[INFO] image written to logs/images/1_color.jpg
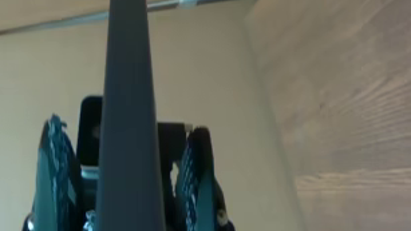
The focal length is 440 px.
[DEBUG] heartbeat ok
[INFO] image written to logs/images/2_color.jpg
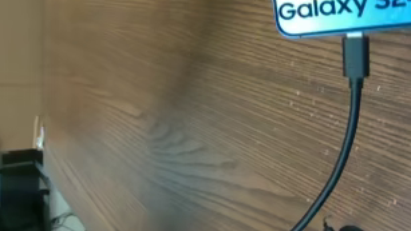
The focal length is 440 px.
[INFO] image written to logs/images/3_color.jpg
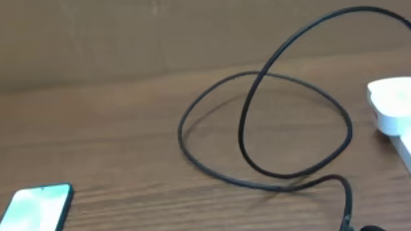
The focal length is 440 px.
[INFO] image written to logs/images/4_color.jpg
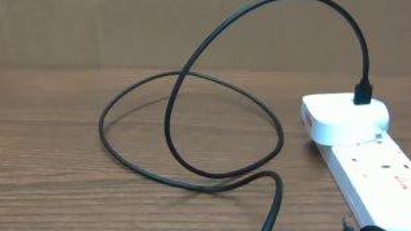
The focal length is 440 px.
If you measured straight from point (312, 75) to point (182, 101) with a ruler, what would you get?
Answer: 19.0 cm
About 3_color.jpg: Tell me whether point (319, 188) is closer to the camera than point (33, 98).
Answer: yep
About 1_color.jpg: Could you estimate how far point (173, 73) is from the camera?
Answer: 93.7 cm
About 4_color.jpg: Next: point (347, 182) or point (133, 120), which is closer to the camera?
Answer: point (347, 182)
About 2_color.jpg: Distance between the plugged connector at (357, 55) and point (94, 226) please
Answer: 60.1 cm
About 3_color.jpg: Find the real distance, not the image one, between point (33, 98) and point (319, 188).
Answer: 49.3 cm
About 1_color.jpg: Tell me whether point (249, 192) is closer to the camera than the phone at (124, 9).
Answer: nope
